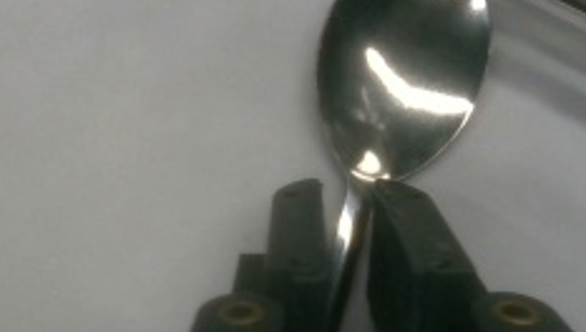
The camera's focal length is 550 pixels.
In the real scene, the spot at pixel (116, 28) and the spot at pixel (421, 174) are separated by eight centimetres, point to point.
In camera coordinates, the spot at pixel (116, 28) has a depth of thirteen centimetres.
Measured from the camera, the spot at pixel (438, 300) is seven centimetres away.
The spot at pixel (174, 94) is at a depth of thirteen centimetres.
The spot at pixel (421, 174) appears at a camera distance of eleven centimetres.
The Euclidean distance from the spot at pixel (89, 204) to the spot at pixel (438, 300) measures eight centimetres.
